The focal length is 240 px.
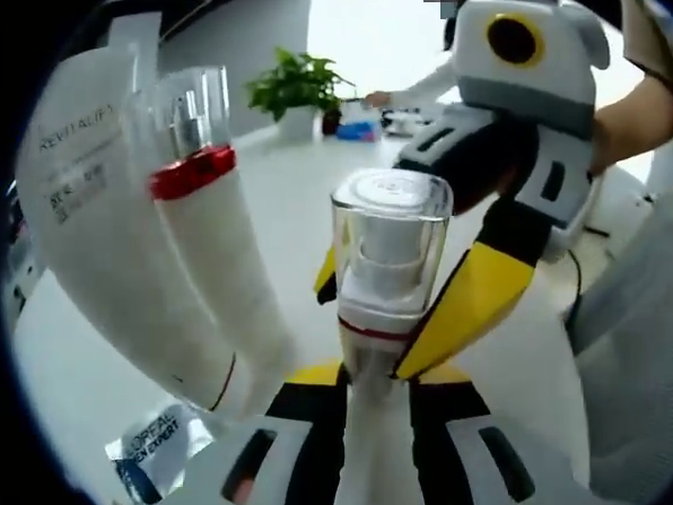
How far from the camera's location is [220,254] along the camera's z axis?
9.5 centimetres

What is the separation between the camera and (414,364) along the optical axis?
2.30 inches

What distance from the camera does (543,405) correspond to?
0.088 metres

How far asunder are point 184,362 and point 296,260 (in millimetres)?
163

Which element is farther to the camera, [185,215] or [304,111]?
[304,111]

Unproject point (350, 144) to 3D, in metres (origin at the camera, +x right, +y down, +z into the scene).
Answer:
(0.036, -0.334, 0.687)

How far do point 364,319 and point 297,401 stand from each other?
0.047m

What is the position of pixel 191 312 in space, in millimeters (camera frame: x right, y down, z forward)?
(-62, 24, 86)

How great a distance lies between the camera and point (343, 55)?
1.560 metres

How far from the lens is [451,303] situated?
59 millimetres

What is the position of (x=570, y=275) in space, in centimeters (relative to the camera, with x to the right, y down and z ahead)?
(26.8, 2.5, 17.6)

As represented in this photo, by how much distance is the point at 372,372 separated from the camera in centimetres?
8.1

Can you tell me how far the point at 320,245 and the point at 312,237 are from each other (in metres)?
0.019

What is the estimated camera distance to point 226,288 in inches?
4.02

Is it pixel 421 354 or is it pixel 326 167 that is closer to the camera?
pixel 421 354

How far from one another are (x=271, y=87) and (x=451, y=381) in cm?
91.1

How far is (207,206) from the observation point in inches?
3.25

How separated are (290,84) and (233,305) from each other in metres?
0.823

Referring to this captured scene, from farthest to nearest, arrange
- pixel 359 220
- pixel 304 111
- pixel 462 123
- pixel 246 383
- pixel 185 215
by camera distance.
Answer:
1. pixel 304 111
2. pixel 246 383
3. pixel 462 123
4. pixel 185 215
5. pixel 359 220

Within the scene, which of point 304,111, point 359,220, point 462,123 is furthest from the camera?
point 304,111

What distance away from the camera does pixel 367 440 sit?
0.101 m

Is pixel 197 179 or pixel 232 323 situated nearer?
pixel 197 179

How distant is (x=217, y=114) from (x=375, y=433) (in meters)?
0.177
